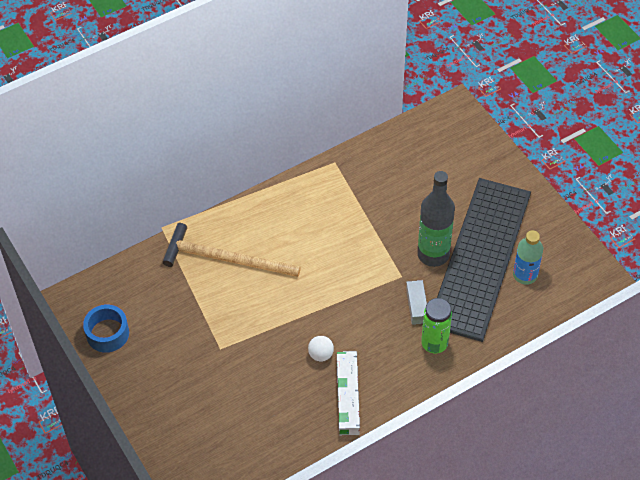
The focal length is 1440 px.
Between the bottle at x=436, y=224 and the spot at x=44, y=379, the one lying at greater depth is the spot at x=44, y=379.
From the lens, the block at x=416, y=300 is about three hundred twenty-five centimetres away.
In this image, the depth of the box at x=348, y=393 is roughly three hundred twelve centimetres.
